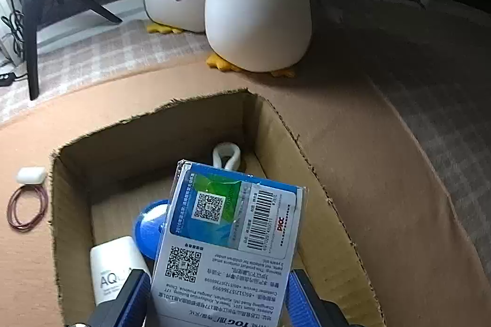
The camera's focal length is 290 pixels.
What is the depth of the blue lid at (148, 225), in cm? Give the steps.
Real span ≈ 4.1 cm
Edge pixels: (142, 254), (154, 201)
Apparent span = √((154 − 142)² + (254 − 201)²) = 54 px
Distance = focal length × real span ÷ apparent span = 290 × 4.1 ÷ 54 = 22.0 cm
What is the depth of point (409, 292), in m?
0.197
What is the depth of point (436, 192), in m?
0.236
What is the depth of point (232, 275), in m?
0.115
